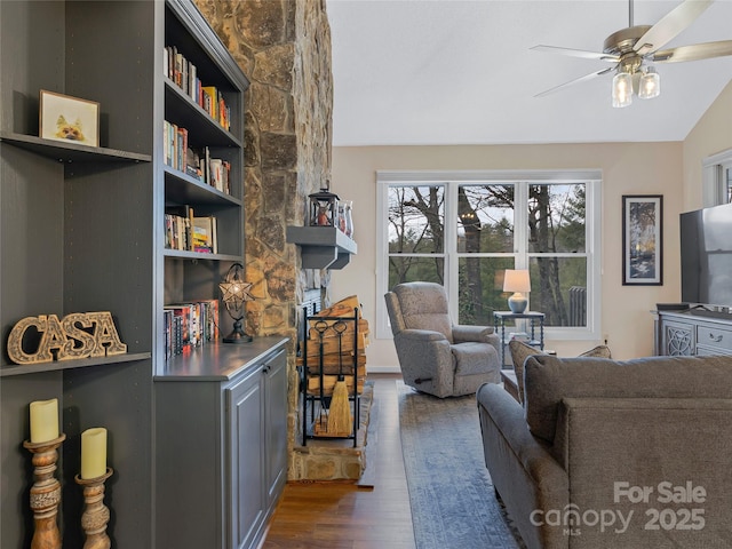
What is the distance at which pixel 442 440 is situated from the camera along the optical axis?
3.21 metres

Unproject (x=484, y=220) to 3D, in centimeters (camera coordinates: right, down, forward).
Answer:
(148, -68, 559)

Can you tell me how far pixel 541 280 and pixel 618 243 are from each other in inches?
38.4

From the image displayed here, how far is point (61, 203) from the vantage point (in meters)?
1.59

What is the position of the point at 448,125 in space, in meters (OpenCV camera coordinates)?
(0.95, -1.71, 5.11)

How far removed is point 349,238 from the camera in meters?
3.49

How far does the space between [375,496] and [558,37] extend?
406 cm

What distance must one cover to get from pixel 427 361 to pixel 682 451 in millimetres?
2905

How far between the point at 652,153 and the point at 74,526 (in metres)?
6.26

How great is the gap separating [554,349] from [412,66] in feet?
11.9

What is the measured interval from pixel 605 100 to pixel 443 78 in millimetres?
1770

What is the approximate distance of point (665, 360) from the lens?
1.48 meters

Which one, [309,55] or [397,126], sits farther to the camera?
[397,126]

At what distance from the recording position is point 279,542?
2.01 metres

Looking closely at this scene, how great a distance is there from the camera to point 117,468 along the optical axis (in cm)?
156

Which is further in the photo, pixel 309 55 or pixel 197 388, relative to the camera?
pixel 309 55

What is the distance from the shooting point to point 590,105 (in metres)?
4.78

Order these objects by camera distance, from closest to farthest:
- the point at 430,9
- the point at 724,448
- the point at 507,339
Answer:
the point at 724,448, the point at 430,9, the point at 507,339

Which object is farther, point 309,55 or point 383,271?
point 383,271

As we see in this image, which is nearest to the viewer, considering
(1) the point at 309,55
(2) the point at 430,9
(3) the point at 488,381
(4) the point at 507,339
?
(1) the point at 309,55

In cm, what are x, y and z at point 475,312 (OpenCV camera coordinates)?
(137, 48, 558)

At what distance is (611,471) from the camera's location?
1.44 meters

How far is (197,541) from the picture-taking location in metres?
1.58
